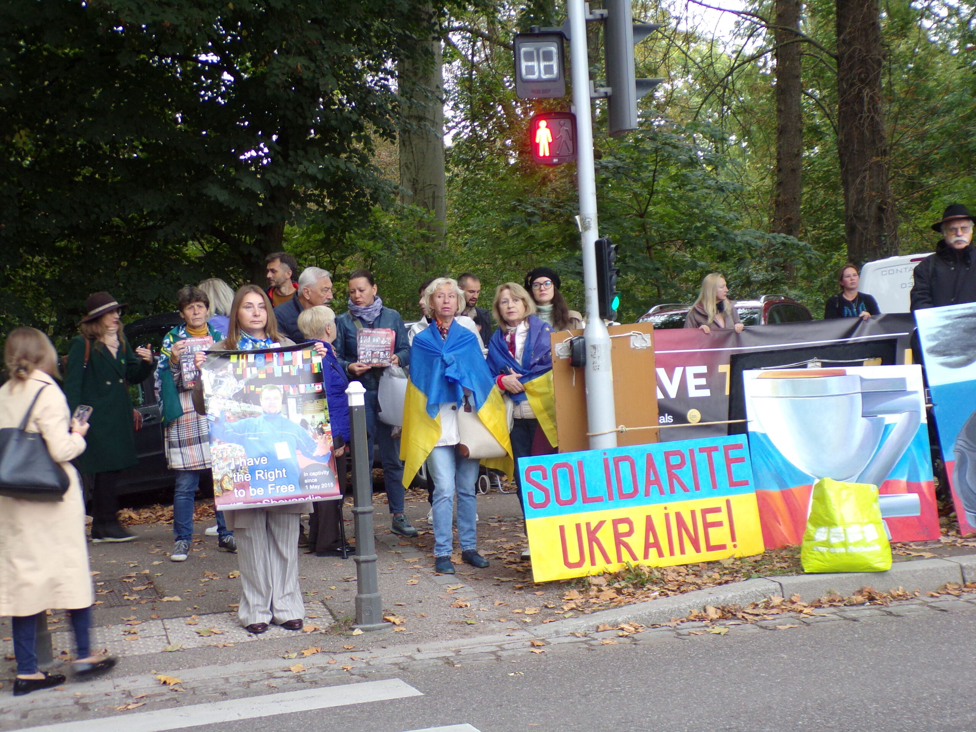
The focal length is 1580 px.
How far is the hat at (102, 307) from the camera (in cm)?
1060.0
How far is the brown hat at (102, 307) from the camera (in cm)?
1060.0
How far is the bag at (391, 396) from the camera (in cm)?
960.0
